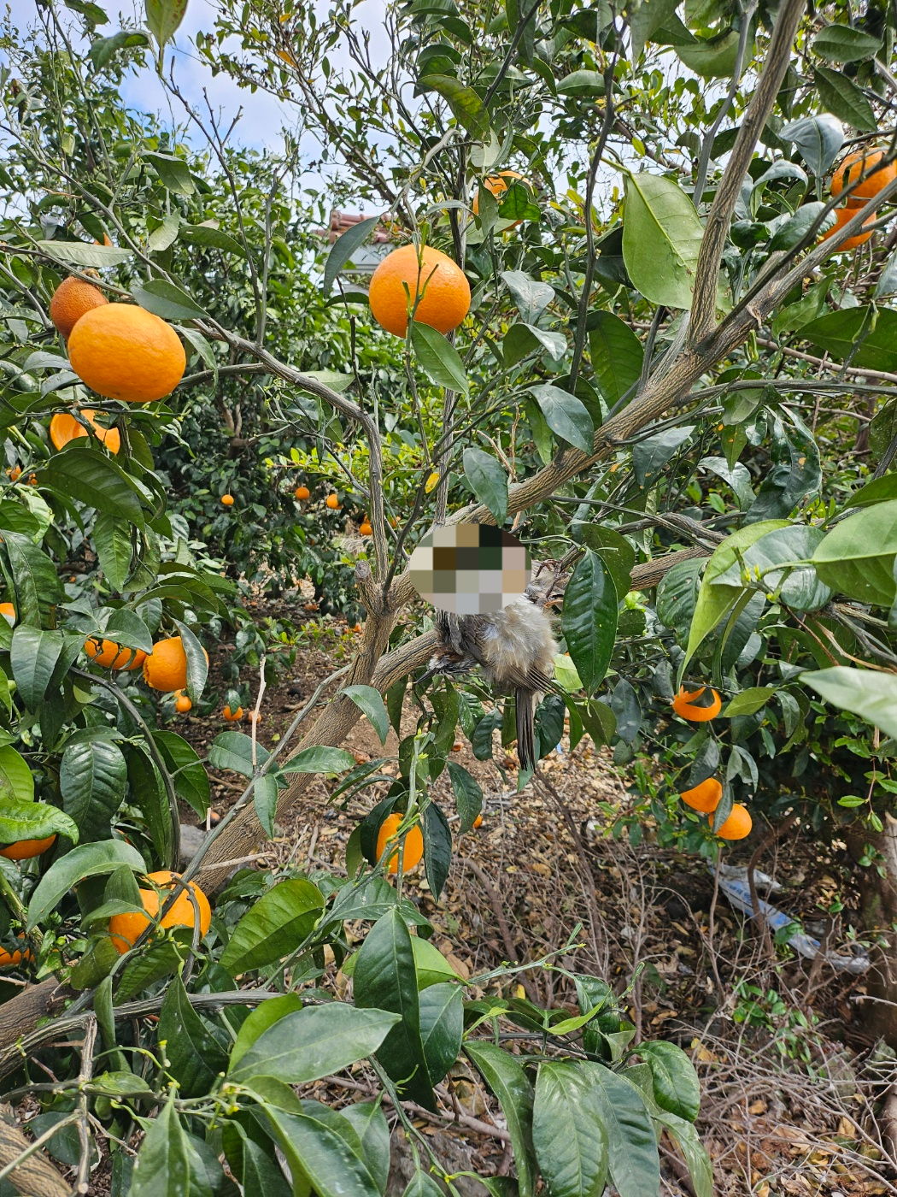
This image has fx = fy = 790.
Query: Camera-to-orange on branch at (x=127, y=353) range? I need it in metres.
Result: The distance from the camera to the orange on branch at (x=127, y=353) is 0.524 m.
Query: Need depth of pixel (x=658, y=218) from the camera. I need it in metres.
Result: In this image, the depth of pixel (x=658, y=218) is roughly 0.455 m.
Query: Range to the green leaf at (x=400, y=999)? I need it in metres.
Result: The z-distance from the camera to the green leaf at (x=400, y=999) is 0.426 m.
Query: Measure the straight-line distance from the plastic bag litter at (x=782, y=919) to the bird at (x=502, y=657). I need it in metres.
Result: As the crow flies, the plastic bag litter at (x=782, y=919) to the bird at (x=502, y=657) is 1.302 m.
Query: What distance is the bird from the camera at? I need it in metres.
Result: In camera coordinates, the bird has a depth of 0.516 m.
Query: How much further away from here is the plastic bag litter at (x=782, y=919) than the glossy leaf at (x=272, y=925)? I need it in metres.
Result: The plastic bag litter at (x=782, y=919) is more remote from the camera than the glossy leaf at (x=272, y=925) by 1.038 m.
